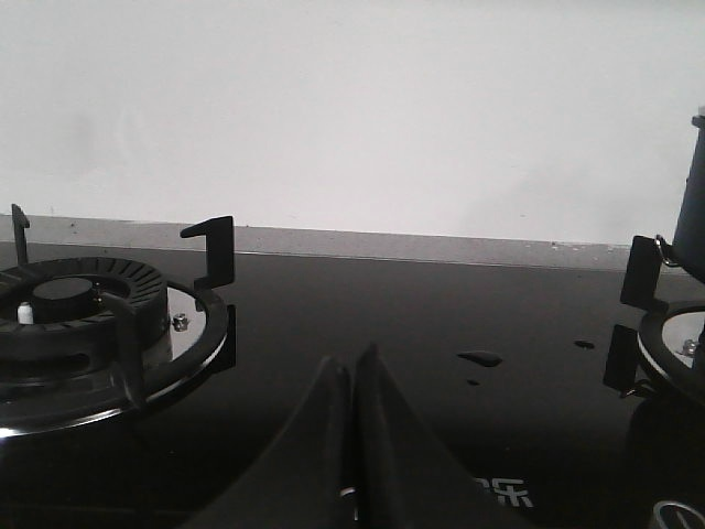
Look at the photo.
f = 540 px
Estimate depth: the spot at (134, 84). Tell me briefly.
Depth: 52.7 cm.
Do you think the spot at (344, 395) or the spot at (643, 207) is closer to the camera? Tell me briefly.
It looks like the spot at (344, 395) is nearer.
Find the depth of the spot at (159, 214). Tell me briefly.
Maybe 57.1 cm.
